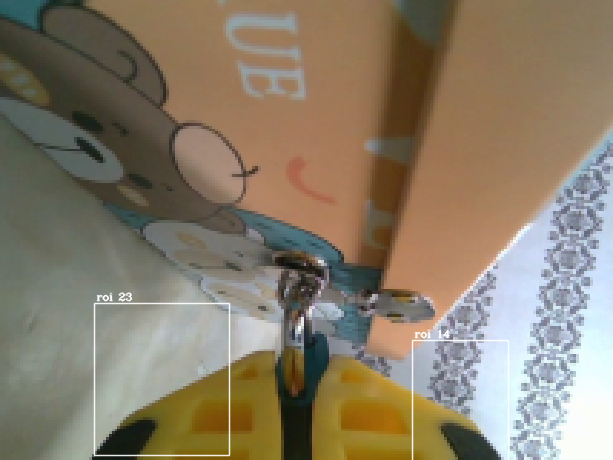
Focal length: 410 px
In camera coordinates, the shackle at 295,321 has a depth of 79 mm.
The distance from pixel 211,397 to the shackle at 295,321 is 20 mm.
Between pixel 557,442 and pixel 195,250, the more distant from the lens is pixel 557,442.
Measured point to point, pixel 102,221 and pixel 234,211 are 36 mm apart.
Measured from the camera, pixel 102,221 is 85 mm away.
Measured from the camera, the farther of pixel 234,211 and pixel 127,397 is pixel 127,397.
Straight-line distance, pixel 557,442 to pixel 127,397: 726 mm.
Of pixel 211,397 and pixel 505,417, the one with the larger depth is pixel 505,417.
